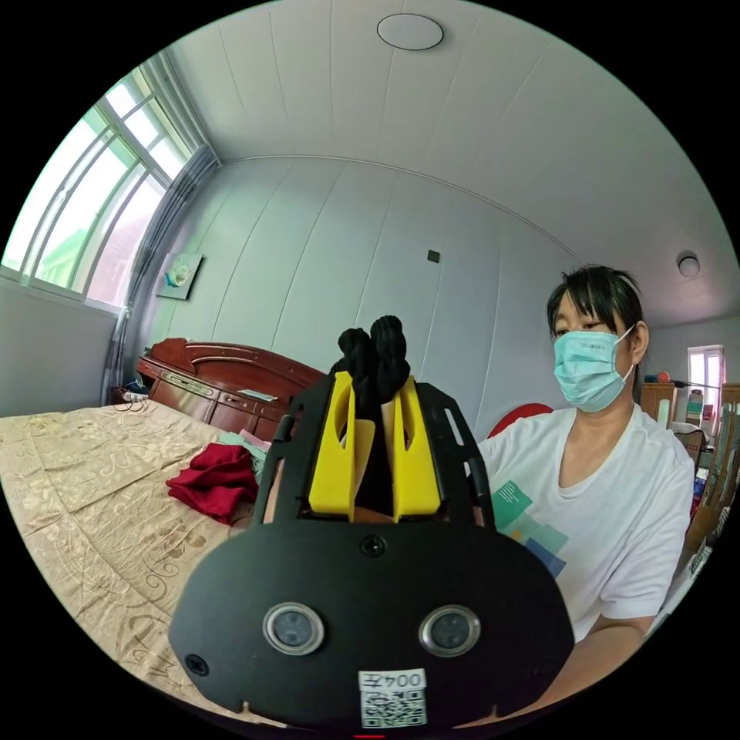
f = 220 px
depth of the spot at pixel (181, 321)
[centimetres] 154.5 centimetres
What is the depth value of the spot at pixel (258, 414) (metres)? 1.325 metres
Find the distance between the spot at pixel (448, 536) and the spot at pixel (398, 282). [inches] 72.3 inches
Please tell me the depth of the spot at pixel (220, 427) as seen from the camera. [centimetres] 127.7 centimetres
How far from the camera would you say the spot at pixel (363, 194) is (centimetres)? 170.9 centimetres
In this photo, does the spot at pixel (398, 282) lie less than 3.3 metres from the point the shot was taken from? yes
